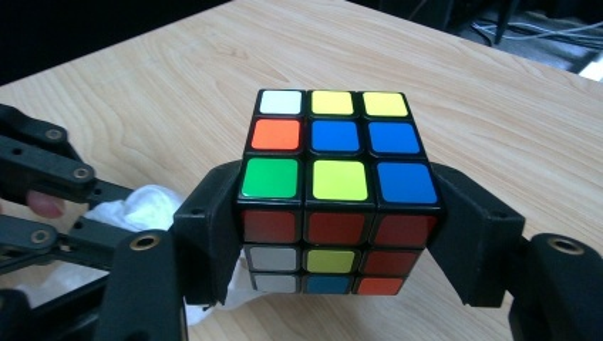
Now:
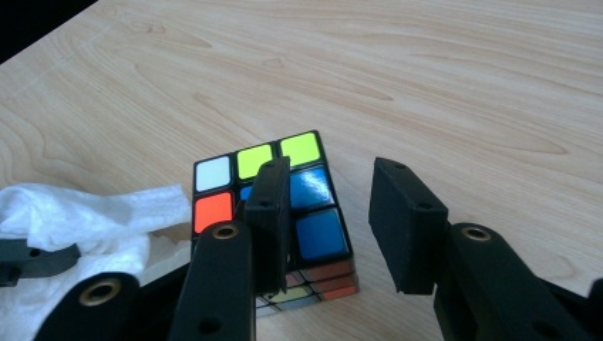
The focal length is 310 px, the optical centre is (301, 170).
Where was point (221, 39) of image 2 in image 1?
[298, 77]
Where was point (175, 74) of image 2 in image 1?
[253, 99]
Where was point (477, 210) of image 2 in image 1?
hidden
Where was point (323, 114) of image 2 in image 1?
hidden
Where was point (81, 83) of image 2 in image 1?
[165, 85]
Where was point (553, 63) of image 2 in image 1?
out of view
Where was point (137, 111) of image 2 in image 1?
[213, 123]
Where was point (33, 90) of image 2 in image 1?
[120, 81]
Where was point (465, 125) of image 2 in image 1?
[520, 211]
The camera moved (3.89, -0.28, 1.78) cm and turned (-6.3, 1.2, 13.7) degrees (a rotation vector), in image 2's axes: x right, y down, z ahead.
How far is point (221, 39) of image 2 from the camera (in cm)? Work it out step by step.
Match in image 1: (298, 77)
Lens distortion: small
With the camera's turn undone = (298, 77) rotated by (6.3, -1.2, -13.7) degrees = (264, 43)
Shift in x = 264 - 221 = 43 px
Pixels from centre = 264 - 301 = -37 px
Depth = (focal length * move right - pixels from centre * move ahead) / shift = (310 * 3.89 - (-37) * 1.78) / 43 = (1205.9 - (-65.86)) / 43 = 1271.76 / 43 = 29.6 cm
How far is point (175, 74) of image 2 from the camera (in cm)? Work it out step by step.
Match in image 1: (253, 99)
Lens distortion: small
With the camera's turn undone = (253, 99) rotated by (6.3, -1.2, -13.7) degrees = (225, 77)
Shift in x = 225 - 175 = 50 px
Pixels from centre = 225 - 301 = -76 px
Depth = (focal length * move right - pixels from centre * move ahead) / shift = (310 * 3.89 - (-76) * 1.78) / 50 = (1205.9 - (-135.28)) / 50 = 1341.18 / 50 = 26.8 cm
